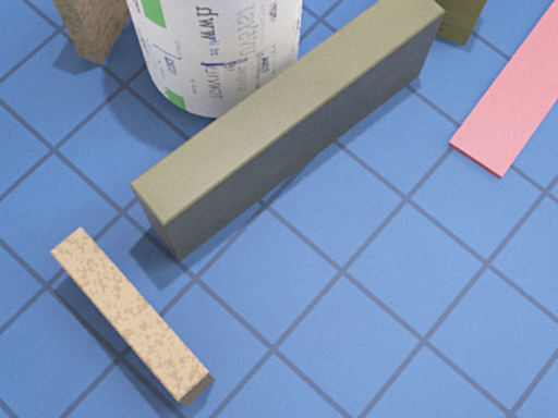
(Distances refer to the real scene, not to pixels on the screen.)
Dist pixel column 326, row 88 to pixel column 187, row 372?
around 12.3 centimeters
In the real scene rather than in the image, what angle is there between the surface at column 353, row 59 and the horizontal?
around 0°
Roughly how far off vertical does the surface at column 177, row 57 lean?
around 0°
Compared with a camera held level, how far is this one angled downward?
around 71°
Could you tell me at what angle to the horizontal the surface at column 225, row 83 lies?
around 90°
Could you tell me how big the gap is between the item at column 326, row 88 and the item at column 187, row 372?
around 2.3 centimeters
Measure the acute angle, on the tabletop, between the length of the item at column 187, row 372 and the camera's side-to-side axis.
around 47°
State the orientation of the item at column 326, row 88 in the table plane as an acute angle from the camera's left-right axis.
around 40°
